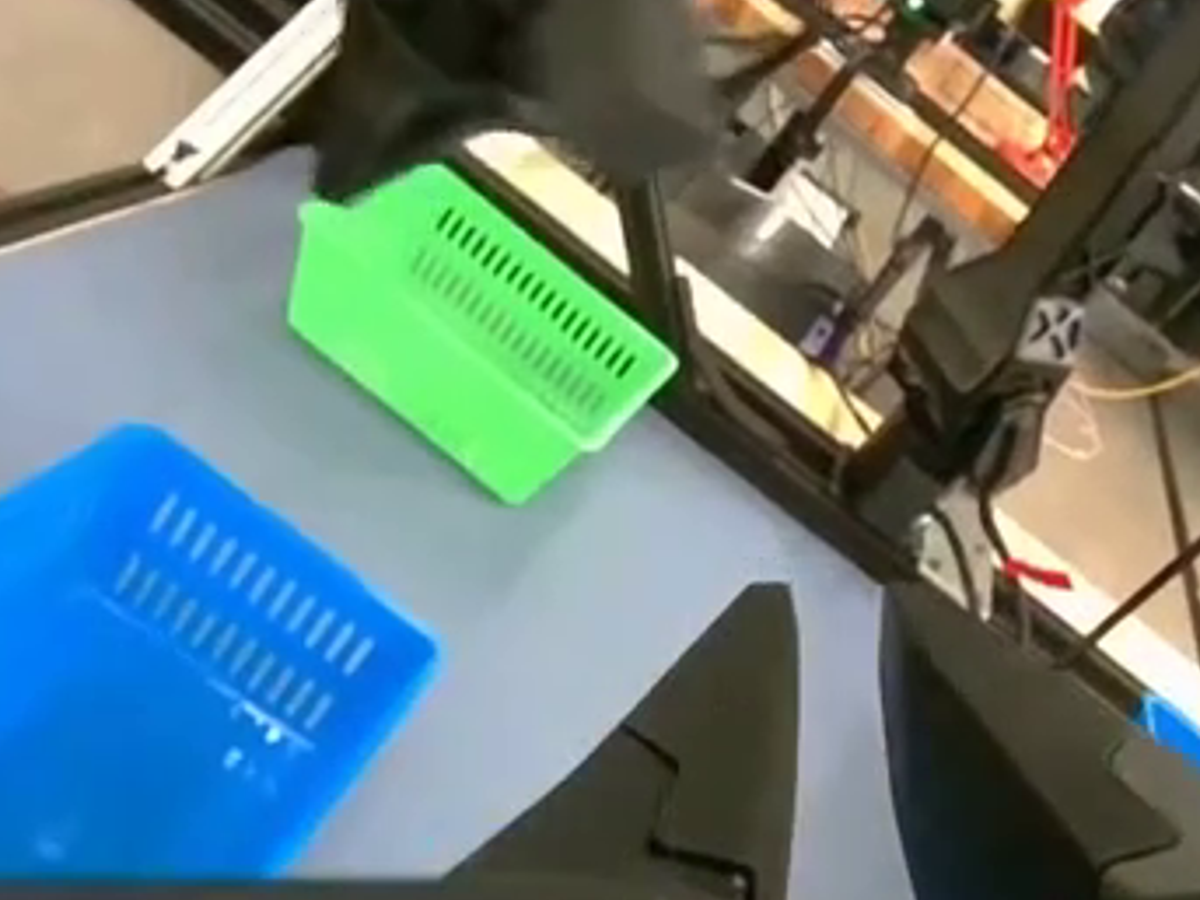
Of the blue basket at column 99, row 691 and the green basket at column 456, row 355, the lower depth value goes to the blue basket.
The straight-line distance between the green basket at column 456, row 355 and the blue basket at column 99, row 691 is 182mm.
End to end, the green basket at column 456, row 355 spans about 175mm.
